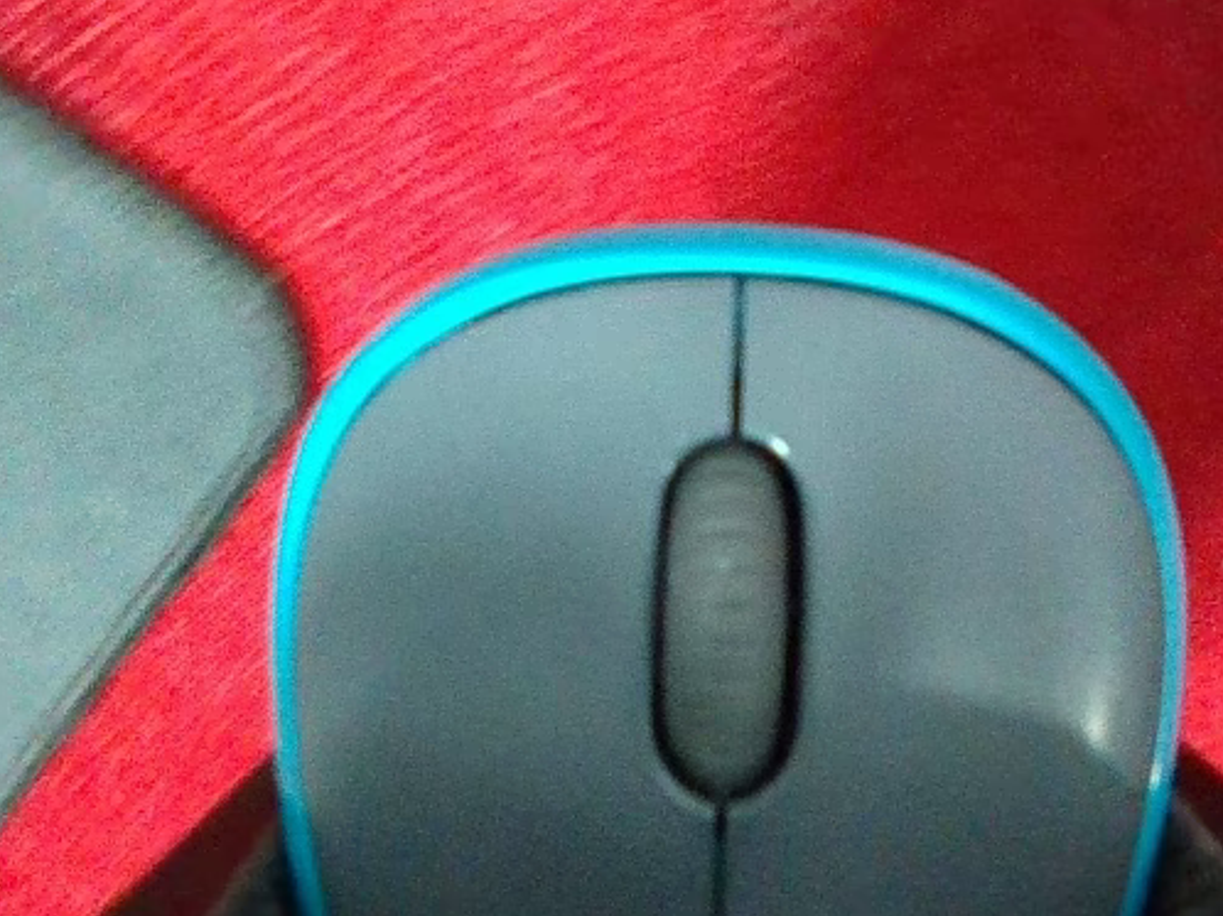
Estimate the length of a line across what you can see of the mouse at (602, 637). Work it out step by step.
True size ≈ 5.8 cm
Endpoints: (273, 637), (1182, 637)
Size in the image = 1182 - 273 = 909 px
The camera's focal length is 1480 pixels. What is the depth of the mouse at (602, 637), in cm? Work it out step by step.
Distance from the camera = focal length * true size / size in the image = 1480 * 5.8 / 909 = 9.4 cm
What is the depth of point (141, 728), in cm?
20.6
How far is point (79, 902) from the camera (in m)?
0.106
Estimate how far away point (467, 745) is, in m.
0.092
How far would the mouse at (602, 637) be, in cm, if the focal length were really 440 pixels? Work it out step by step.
Distance from the camera = focal length * true size / size in the image = 440 * 5.8 / 909 = 2.8 cm
